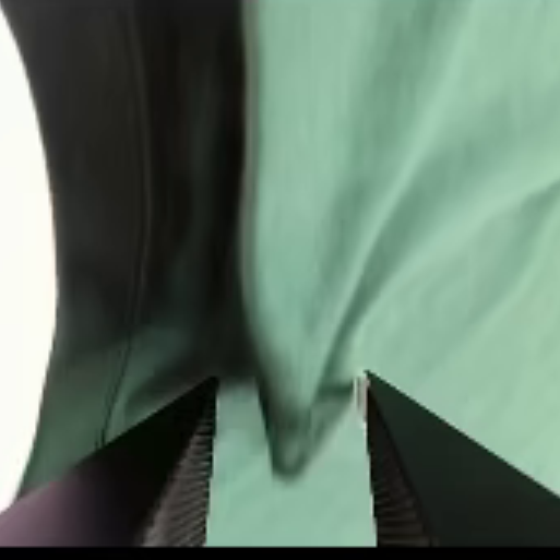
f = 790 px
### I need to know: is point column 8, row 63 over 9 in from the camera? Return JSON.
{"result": false}

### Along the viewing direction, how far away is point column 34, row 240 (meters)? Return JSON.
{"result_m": 0.15}

